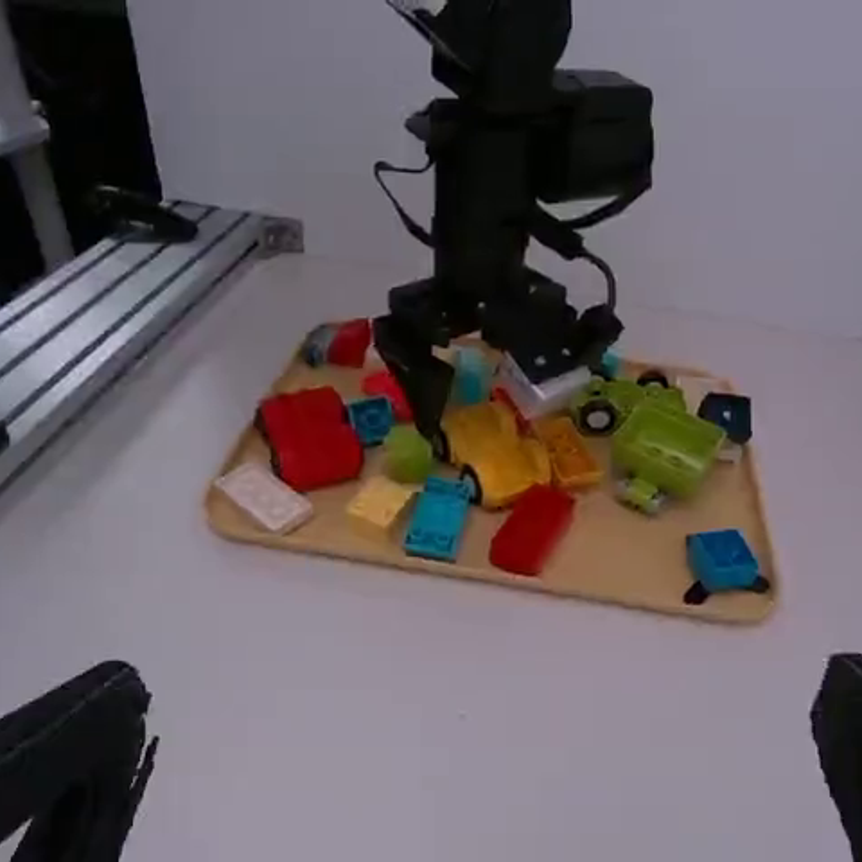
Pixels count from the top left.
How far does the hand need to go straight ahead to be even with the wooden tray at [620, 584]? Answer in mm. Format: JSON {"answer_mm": 292}
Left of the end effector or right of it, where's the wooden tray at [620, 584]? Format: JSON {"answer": "right"}
